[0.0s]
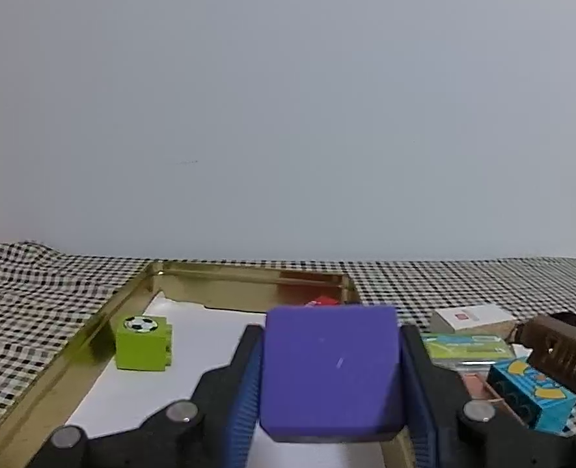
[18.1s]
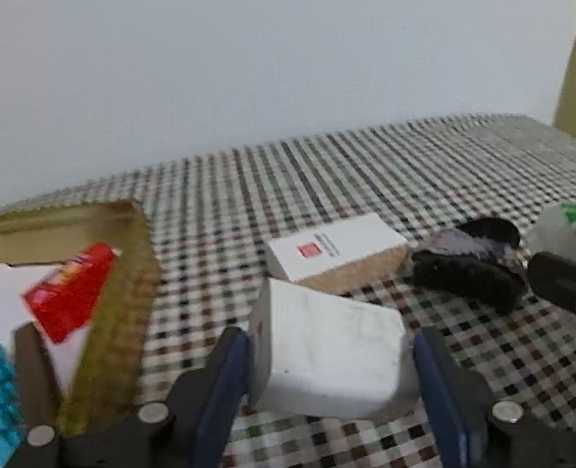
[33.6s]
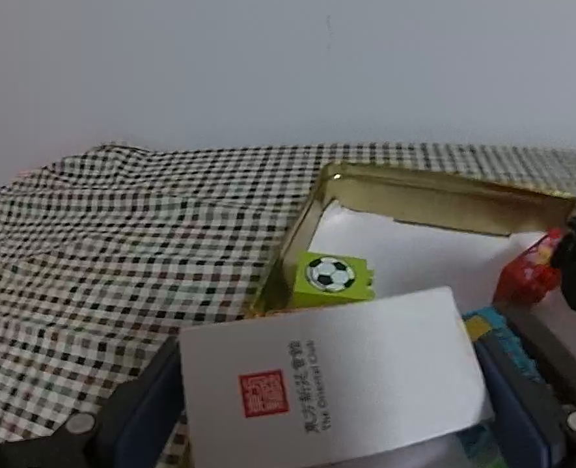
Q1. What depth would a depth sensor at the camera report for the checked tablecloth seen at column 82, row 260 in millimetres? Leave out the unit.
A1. 300

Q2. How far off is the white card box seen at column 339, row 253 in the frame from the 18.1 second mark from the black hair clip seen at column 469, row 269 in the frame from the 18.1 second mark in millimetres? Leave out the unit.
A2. 71

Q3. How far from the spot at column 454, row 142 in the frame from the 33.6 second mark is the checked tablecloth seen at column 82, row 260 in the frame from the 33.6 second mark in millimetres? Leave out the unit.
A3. 391

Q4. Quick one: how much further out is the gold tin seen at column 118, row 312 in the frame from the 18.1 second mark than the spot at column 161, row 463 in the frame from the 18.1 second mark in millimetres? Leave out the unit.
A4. 108

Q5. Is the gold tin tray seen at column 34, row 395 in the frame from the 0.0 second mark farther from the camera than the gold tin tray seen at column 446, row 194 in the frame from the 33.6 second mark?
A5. no

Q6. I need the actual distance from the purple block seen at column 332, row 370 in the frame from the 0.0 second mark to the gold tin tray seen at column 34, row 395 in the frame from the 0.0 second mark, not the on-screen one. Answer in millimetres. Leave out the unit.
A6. 175

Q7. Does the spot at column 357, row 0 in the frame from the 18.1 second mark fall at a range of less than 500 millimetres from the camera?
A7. yes

